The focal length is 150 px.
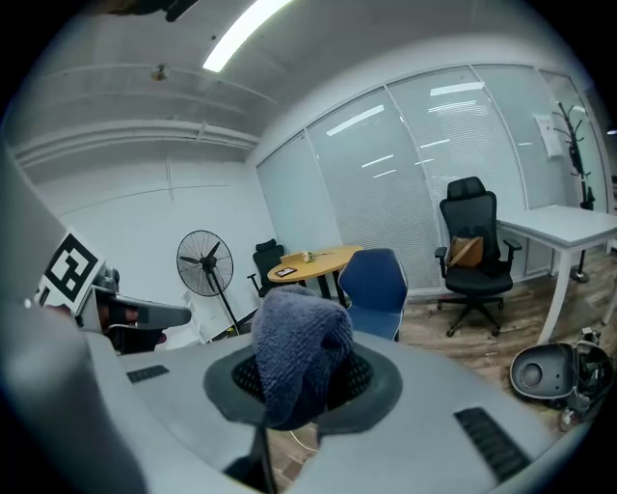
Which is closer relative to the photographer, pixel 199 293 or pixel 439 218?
pixel 439 218

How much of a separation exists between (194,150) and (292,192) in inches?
67.76

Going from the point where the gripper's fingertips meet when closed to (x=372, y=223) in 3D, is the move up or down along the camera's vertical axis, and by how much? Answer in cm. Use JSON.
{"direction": "up", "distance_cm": 37.0}

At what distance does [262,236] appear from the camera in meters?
2.38

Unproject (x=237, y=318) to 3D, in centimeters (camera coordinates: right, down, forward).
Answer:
(-103.2, 96.1, 189.4)

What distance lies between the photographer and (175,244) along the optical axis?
1.45 meters

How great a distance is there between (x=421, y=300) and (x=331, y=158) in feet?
6.18

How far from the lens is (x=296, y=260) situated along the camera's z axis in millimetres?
1503

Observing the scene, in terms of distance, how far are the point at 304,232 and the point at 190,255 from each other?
4.858 ft

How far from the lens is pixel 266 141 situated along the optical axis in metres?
1.90

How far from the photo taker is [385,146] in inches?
45.92

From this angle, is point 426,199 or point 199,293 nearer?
point 426,199

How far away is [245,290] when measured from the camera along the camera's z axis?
206.8cm

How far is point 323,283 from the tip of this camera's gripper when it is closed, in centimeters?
115.9

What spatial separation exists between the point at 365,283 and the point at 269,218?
194.4cm

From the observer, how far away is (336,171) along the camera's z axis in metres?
1.53

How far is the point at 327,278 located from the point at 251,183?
2047mm

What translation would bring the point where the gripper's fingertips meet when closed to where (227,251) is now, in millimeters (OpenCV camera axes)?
(-858, -68, 1321)

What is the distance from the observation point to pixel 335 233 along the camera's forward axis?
1776mm

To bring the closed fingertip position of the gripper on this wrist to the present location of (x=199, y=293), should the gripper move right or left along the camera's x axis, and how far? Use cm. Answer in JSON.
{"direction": "left", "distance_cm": 128.2}

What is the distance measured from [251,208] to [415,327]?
104.66 inches

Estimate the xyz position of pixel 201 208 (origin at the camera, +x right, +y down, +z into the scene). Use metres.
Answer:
(-1.495, -0.610, 1.712)

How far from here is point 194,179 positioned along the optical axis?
1.64m

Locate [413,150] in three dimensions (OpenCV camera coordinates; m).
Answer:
(0.990, -0.965, 1.040)

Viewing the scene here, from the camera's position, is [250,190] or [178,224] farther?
[250,190]

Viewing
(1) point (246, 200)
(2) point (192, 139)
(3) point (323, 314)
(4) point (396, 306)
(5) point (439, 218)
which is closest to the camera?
(3) point (323, 314)

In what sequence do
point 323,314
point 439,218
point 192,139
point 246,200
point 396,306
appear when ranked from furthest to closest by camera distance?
point 246,200 > point 192,139 > point 439,218 > point 396,306 > point 323,314
